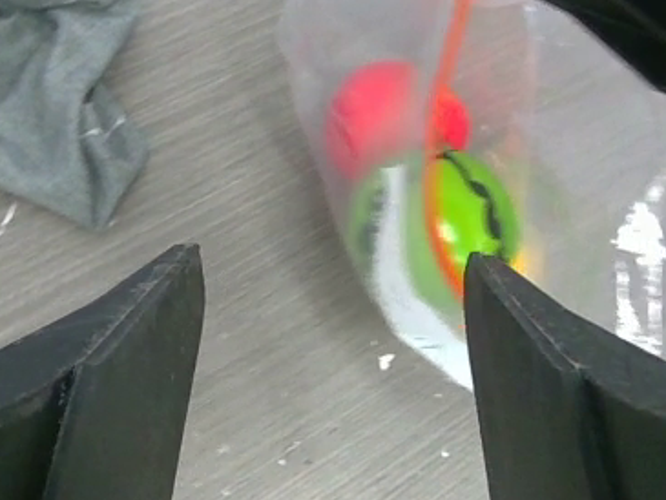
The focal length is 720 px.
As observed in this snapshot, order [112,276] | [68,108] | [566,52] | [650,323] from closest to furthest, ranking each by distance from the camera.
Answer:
[68,108] < [112,276] < [650,323] < [566,52]

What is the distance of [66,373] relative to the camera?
3.30 inches

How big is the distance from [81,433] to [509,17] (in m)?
0.48

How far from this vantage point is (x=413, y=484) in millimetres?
423

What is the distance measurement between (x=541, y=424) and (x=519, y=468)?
0.047ft

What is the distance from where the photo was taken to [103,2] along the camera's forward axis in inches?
16.62

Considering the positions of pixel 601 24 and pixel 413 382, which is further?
pixel 413 382

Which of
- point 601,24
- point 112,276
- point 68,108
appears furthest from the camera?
point 112,276

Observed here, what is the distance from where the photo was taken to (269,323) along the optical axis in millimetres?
432

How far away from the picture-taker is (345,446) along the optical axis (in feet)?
1.38

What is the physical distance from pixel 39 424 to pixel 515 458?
6.8 centimetres

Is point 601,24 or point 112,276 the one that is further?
point 112,276

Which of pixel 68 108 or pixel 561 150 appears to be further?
pixel 561 150

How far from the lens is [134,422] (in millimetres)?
103

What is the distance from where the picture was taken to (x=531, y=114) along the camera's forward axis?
1.601ft

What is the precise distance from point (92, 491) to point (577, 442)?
5.6 centimetres

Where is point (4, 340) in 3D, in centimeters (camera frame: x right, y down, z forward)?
(-18.5, 5.0, 40.9)

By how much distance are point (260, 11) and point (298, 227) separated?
15.3 centimetres

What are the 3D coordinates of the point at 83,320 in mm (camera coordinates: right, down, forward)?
(-36, 10, 103)

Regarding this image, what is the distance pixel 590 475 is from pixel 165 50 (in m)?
0.44

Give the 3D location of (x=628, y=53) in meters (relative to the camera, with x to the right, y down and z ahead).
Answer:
(0.097, -0.064, 0.229)

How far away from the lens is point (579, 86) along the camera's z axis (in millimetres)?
498

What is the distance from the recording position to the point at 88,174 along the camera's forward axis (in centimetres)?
40.1
